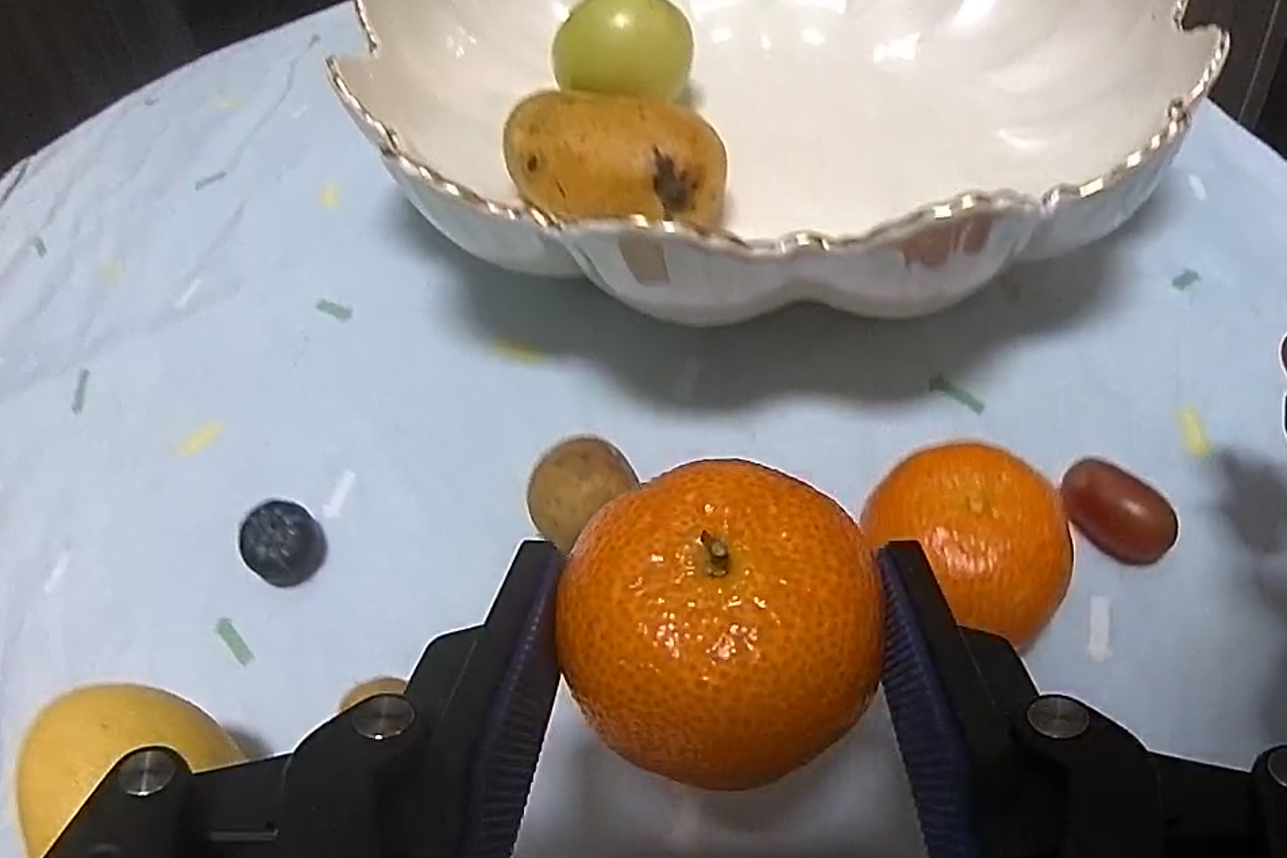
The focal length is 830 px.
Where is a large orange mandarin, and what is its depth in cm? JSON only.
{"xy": [716, 599], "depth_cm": 9.6}
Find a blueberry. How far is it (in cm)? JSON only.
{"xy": [281, 543], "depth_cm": 17.5}
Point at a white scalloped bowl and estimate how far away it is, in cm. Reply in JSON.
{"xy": [933, 74], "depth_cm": 30.2}
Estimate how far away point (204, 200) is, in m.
0.28
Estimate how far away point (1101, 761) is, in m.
0.07
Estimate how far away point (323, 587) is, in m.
0.18
